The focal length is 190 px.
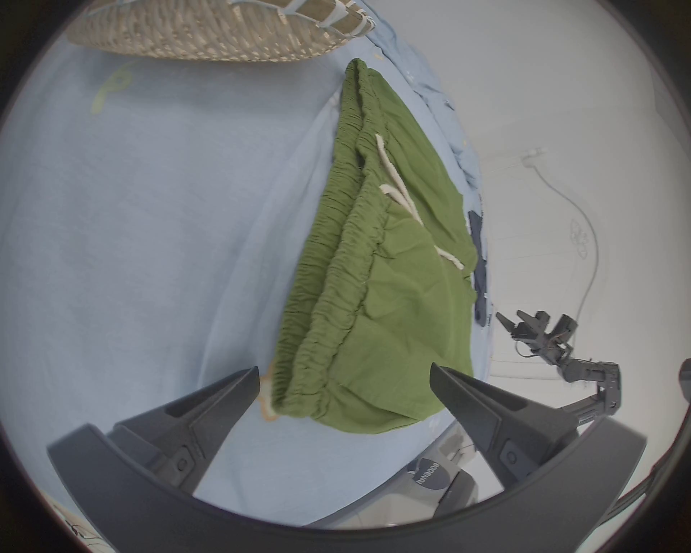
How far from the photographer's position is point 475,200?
2.712 feet

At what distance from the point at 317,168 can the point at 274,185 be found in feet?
0.135

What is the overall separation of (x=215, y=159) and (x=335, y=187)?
8.1cm

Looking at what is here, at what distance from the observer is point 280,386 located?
3.58 inches

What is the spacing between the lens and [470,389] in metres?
0.060

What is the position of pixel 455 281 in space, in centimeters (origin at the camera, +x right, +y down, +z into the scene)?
(17.6, 0.8, 27.4)

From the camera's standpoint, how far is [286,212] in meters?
0.108

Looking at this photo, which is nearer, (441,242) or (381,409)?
(381,409)

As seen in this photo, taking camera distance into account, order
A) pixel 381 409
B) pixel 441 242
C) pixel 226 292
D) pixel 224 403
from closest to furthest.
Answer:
pixel 224 403
pixel 226 292
pixel 381 409
pixel 441 242

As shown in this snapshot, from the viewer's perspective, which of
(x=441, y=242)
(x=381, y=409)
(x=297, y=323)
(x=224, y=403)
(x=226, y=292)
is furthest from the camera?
(x=441, y=242)

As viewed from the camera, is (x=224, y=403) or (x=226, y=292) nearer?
(x=224, y=403)

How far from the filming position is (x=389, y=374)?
12.6 centimetres

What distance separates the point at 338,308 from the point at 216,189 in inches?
3.63

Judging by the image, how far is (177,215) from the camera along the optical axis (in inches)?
2.62

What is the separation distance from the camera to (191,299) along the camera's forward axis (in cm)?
7.0

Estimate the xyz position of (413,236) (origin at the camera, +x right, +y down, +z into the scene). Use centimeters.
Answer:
(5.6, -3.3, 14.8)

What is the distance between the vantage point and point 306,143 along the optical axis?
0.393ft

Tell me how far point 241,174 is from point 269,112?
2.36 inches

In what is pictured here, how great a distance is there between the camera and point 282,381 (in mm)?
92

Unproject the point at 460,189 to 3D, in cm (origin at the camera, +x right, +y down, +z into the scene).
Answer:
(39.2, -29.6, 54.1)

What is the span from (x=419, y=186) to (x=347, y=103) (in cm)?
11.6

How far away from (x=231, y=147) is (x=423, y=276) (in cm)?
16.9

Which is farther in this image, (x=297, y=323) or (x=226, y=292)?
(x=297, y=323)
